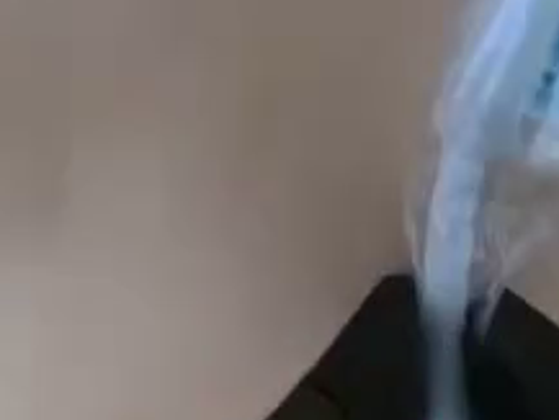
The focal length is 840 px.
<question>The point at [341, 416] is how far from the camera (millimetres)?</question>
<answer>70</answer>
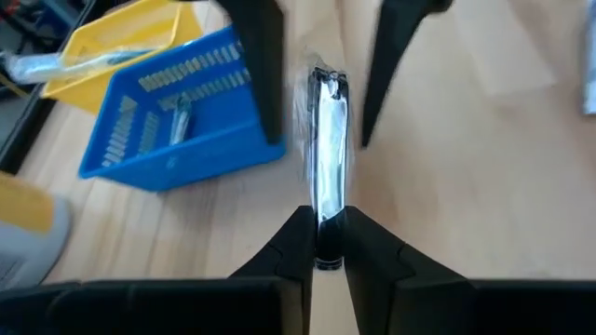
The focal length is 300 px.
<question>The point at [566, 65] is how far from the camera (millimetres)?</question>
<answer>197</answer>
